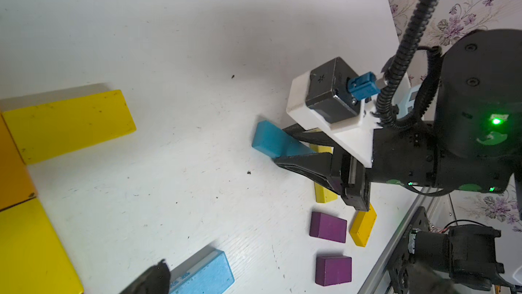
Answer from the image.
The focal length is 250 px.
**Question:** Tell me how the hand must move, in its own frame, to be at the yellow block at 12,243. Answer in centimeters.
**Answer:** It's 15.0cm left, 2.1cm down and 3.3cm forward in the gripper's frame.

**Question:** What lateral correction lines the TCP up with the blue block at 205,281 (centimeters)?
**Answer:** From here, 6.7cm left.

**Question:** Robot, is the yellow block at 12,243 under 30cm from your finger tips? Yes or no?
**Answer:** Yes.

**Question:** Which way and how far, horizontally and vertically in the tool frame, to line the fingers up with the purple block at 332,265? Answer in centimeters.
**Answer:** To line the gripper up with the purple block at 332,265 in its own frame, it should move 5.6cm right and 18.7cm down.

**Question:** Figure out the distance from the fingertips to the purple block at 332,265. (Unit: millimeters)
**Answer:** About 243mm from the purple block at 332,265.

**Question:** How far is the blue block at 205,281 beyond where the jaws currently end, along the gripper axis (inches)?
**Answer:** 2.6in along the approach axis.

